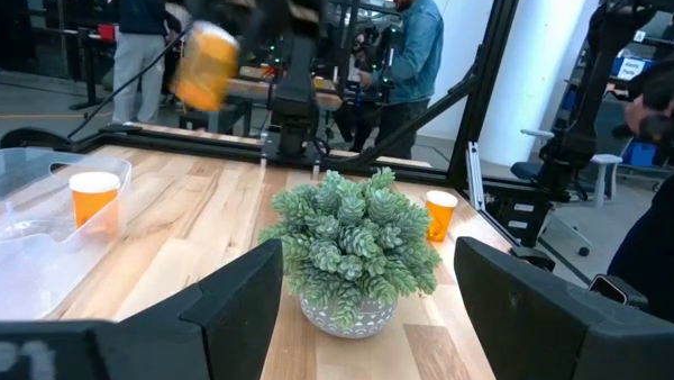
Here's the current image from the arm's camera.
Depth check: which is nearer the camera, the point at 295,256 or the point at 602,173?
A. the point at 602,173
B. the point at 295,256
B
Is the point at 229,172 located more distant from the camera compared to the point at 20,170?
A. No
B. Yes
B
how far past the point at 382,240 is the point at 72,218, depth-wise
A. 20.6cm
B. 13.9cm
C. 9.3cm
B
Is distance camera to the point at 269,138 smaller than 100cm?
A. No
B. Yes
B
